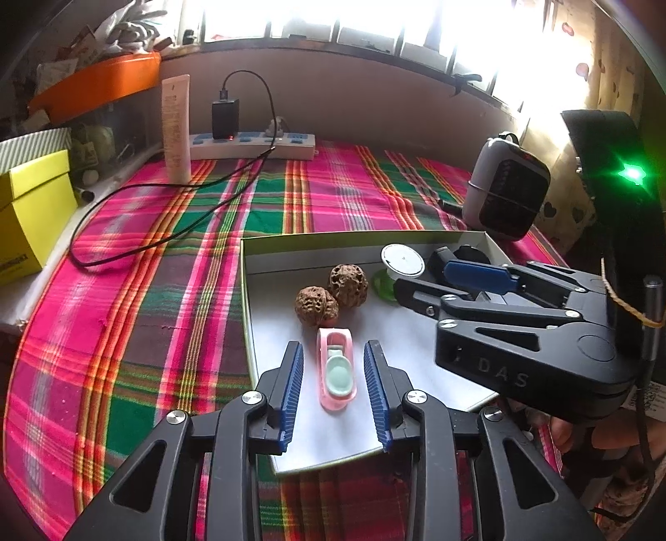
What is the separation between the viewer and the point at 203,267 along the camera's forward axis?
19.2 cm

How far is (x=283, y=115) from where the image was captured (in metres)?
0.44

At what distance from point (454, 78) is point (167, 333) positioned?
0.71 metres

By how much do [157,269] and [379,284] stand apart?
187 mm

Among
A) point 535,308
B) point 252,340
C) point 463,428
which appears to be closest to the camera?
point 463,428

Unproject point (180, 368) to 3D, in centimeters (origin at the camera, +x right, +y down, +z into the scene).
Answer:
(-9.6, 5.4, 13.4)

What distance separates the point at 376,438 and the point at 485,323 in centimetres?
8.9

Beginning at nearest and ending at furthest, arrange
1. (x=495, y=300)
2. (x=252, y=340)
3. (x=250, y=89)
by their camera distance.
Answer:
(x=252, y=340), (x=495, y=300), (x=250, y=89)

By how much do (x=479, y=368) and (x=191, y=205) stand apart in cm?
29.5

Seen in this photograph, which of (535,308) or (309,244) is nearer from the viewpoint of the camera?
(535,308)

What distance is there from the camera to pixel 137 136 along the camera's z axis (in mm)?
339

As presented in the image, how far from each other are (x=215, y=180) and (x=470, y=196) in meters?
0.33

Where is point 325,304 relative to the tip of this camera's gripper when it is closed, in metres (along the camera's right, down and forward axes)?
(-0.004, -0.022, 0.024)

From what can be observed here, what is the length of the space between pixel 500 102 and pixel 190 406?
844 millimetres

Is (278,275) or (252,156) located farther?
(252,156)

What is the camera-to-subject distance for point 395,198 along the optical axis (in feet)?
1.03

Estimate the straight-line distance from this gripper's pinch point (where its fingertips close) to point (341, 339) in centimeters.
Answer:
1.7

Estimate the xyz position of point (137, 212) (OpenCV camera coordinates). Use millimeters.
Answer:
(-227, -82, 227)

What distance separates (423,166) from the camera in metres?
0.46

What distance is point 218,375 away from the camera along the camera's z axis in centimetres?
13.6

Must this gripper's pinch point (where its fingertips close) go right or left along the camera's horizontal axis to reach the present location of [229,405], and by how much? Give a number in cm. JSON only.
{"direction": "left", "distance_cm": 3.4}

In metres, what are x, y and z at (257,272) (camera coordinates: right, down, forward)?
(-0.058, -0.008, 0.192)

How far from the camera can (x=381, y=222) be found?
273 mm

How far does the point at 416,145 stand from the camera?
0.52 meters

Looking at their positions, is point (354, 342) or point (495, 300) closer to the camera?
point (354, 342)

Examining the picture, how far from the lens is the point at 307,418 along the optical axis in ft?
0.42

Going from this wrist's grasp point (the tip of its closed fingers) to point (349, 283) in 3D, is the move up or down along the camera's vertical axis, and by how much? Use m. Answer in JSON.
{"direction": "up", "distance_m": 0.034}
